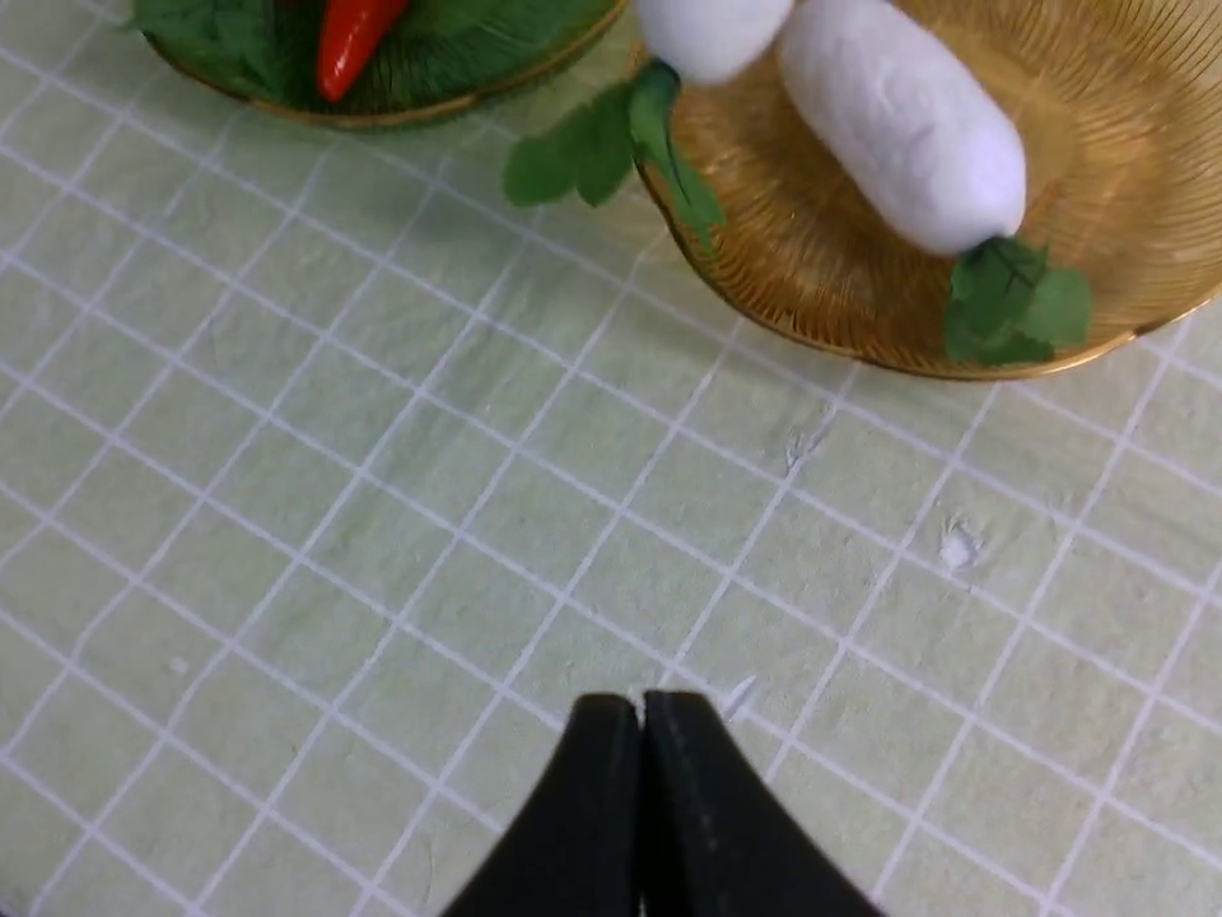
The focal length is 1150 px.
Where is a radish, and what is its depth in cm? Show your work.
Pixel: (698, 40)
Opposite edges: (644, 42), (772, 42)
Span in pixels = 772 - 644 = 128 px
Physical span ≈ 4.9 cm
Distance from the camera = focal length × physical span / span in pixels = 1150 × 4.9 / 128 = 44.0 cm
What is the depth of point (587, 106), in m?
0.463
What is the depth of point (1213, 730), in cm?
39.4
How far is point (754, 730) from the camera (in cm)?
40.7
